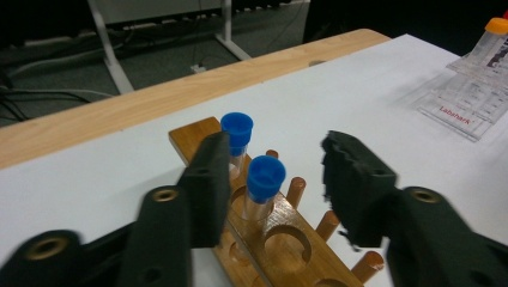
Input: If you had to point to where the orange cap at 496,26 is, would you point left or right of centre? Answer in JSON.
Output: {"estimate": "right"}
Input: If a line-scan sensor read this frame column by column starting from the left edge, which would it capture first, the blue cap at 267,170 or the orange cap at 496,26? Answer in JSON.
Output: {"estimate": "the blue cap"}
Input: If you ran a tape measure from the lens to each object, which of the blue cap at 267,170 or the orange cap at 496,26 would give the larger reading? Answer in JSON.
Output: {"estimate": "the orange cap"}
